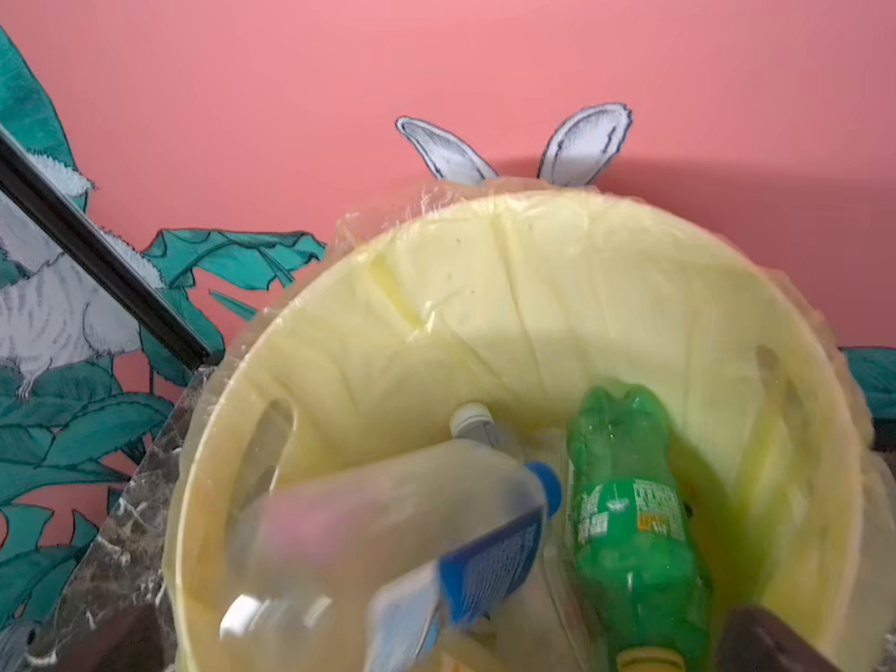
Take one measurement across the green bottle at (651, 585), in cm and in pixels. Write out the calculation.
Actual size ≈ 6.5 cm
Edges: (578, 591), (709, 581)
Size in pixels = sqrt((709 - 578)^2 + (591 - 581)^2) = 131 px
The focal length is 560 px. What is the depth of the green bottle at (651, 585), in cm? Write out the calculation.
Depth = focal length * actual size / size in pixels = 560 * 6.5 / 131 = 27.8 cm
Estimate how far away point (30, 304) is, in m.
0.63
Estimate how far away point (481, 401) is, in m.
0.41
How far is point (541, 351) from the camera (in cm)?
37.2
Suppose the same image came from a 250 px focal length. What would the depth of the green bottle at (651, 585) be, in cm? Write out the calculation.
Depth = focal length * actual size / size in pixels = 250 * 6.5 / 131 = 12.4 cm
